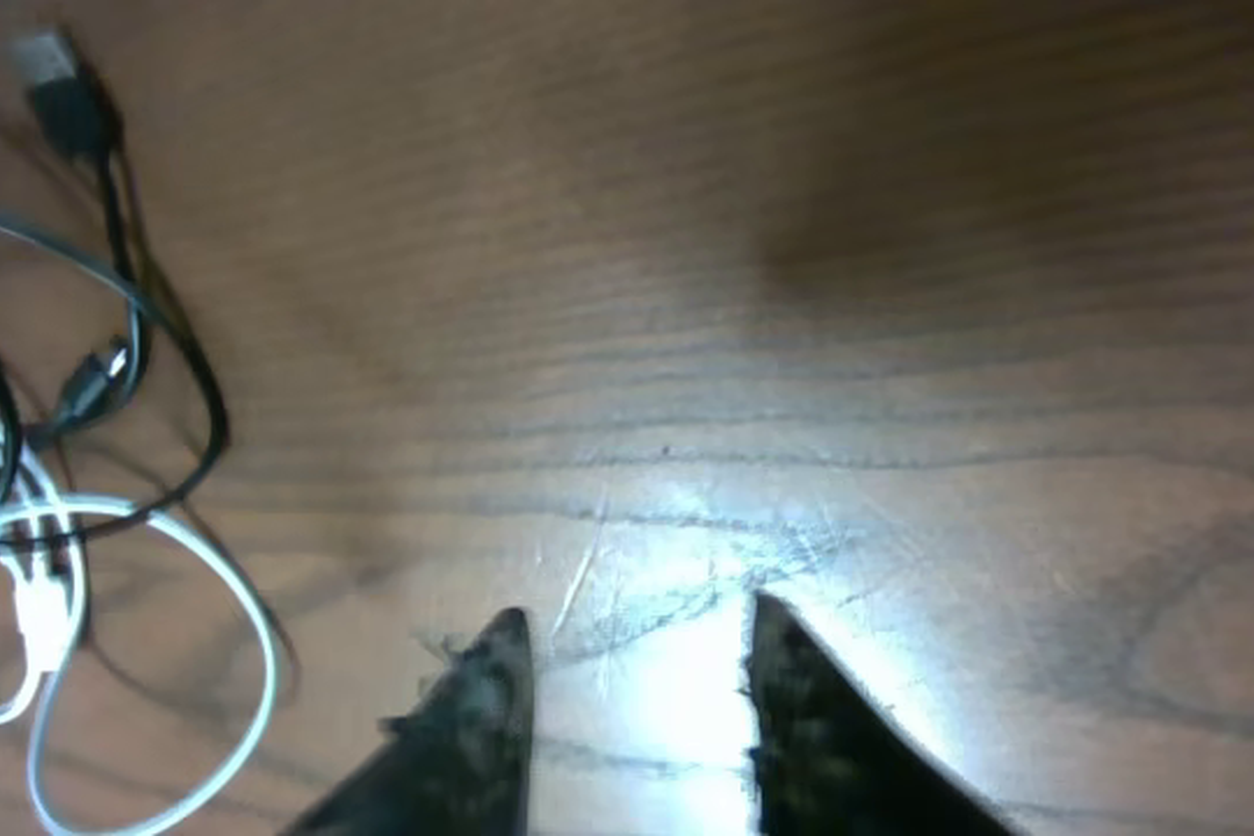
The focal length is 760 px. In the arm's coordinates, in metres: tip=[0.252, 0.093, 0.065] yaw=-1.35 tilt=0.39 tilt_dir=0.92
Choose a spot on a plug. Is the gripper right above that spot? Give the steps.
Plug: pixel (68, 101)
Where the gripper would land: (711, 529)
Error right in the image ≈ -0.161 m
Error up in the image ≈ 0.100 m
Image right, in the arm's axes = (cos(yaw), sin(yaw)) = (cos(-1.35), sin(-1.35)) = (0.219, -0.976)
Image up, in the arm's axes = (-sin(yaw), cos(yaw)) = (0.976, 0.219)
Move = error right × image right + error up × image up = -0.161 × (0.219, -0.976) + 0.100 × (0.976, 0.219) = (0.062, 0.179) m
New position = tip + move = (0.252, 0.093) + (0.062, 0.179) = (0.314, 0.272) m
Length of the move = √(0.062² + 0.179²) = 0.189 m
Lined up (within 0.02 m)? 0.189 ≥ 0.02, so no
